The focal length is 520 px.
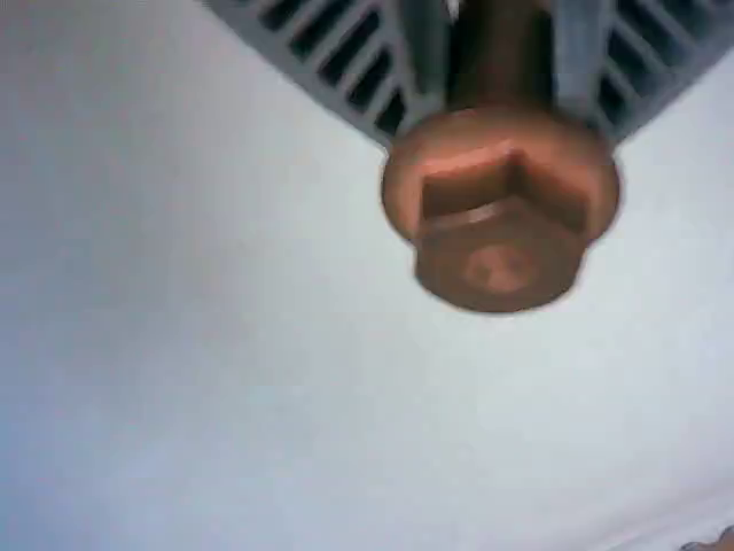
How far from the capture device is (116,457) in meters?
0.32

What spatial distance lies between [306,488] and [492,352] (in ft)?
0.45

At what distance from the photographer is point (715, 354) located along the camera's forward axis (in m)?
0.31

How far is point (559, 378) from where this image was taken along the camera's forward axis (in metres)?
0.31

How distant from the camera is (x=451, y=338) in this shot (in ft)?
1.07

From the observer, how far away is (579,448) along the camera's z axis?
0.979 ft

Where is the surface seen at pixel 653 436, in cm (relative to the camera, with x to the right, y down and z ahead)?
(16.4, 9.2, 29.7)

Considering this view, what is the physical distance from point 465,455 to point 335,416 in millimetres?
80

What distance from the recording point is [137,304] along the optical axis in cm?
34.2

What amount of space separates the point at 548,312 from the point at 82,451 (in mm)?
302

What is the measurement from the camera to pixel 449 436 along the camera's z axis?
306 millimetres

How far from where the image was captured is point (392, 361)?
324 mm

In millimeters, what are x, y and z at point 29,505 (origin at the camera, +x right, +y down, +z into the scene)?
(-203, 138, 311)

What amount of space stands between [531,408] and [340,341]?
4.83 inches
